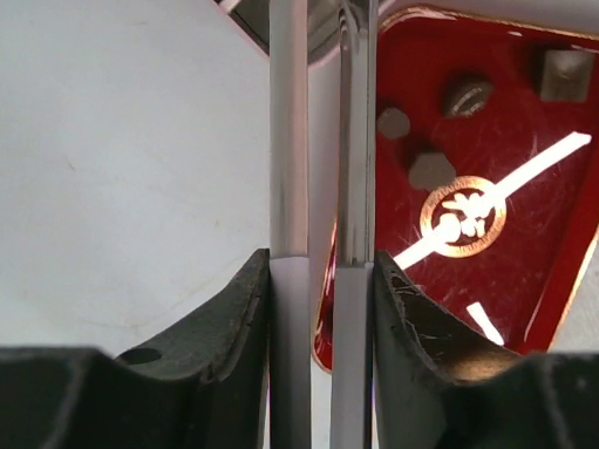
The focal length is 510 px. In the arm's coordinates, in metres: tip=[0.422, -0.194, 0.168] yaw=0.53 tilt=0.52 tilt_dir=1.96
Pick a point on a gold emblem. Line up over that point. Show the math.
Gold emblem: pixel (464, 210)
Going straight down, the gripper lands at: (323, 259)
Error right in the picture ≈ 0.101 m
Error up in the picture ≈ -0.052 m (measured parallel to the ground, though from here the point appears above the landing spot)
Picture right, in the arm's axes = (cos(yaw), sin(yaw)) = (cos(0.53), sin(0.53)) = (0.863, 0.506)
Picture up, in the arm's axes = (-sin(yaw), cos(yaw)) = (-0.506, 0.863)
Move = error right · picture right + error up · picture up = 0.101 · (0.863, 0.506) + (-0.052) · (-0.506, 0.863) = (0.113, 0.006) m
Goal = tip + move = (0.422, -0.194) + (0.113, 0.006) = (0.535, -0.188) m
Distance to move = √(0.113² + 0.006²) = 0.113 m
Lined up to begin with (within 0.02 m)? 0.113 ≥ 0.02, so no
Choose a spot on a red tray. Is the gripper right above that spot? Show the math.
Red tray: pixel (502, 277)
Going straight down, the gripper lands at: (323, 259)
Error right in the picture ≈ 0.133 m
Error up in the picture ≈ -0.103 m
Picture right, in the arm's axes = (cos(yaw), sin(yaw)) = (cos(0.53), sin(0.53)) = (0.863, 0.506)
Picture up, in the arm's axes = (-sin(yaw), cos(yaw)) = (-0.506, 0.863)
Move = error right · picture right + error up · picture up = 0.133 · (0.863, 0.506) + (-0.103) · (-0.506, 0.863) = (0.167, -0.022) m
Goal = tip + move = (0.422, -0.194) + (0.167, -0.022) = (0.589, -0.216) m
Distance to move = √(0.167² + (-0.022)²) = 0.168 m
Lined up (within 0.02 m)? 0.168 ≥ 0.02, so no
